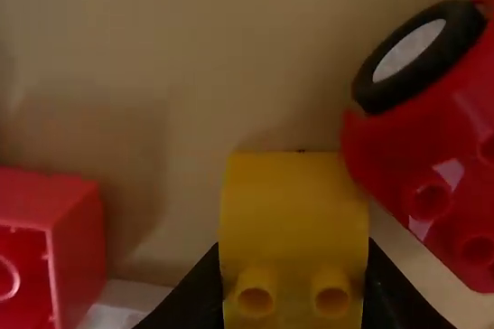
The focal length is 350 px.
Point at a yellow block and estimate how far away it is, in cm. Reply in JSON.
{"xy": [293, 213], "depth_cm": 7.2}
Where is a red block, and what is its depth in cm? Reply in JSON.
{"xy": [71, 255], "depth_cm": 7.9}
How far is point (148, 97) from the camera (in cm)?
8.6
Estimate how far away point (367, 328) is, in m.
0.078
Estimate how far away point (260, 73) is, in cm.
8.3
